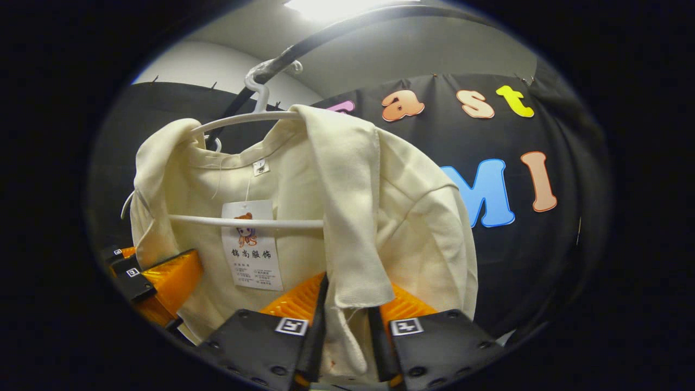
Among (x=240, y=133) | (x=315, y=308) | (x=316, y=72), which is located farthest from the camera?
(x=316, y=72)

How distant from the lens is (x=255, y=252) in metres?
0.123

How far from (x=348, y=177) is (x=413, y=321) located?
0.307ft

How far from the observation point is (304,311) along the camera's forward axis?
0.256 feet

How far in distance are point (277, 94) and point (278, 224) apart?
213.6 centimetres

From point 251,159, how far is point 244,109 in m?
1.204

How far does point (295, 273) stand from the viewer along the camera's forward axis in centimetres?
12.5

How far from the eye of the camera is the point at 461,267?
0.100m

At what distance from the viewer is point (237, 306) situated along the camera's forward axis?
0.369 ft

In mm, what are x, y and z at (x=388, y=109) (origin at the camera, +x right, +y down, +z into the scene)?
(210, -543, 796)

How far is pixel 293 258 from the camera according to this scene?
0.125m

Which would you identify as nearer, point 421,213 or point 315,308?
point 315,308

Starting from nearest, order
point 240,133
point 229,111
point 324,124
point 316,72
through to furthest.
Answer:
point 324,124, point 229,111, point 240,133, point 316,72

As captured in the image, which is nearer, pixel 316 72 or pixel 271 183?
pixel 271 183

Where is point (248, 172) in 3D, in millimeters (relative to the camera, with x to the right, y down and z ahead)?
(-97, -29, 146)

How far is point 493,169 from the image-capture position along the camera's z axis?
1.650ft

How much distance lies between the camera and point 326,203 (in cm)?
9.1

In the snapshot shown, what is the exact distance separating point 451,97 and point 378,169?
0.893 m

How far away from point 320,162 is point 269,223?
2.73 inches

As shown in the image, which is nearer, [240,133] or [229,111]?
[229,111]

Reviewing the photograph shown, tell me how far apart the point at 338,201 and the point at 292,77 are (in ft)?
8.153

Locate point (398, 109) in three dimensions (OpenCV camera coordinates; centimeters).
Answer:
(25.7, -52.3, 76.3)

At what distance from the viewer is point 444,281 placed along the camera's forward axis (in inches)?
3.96
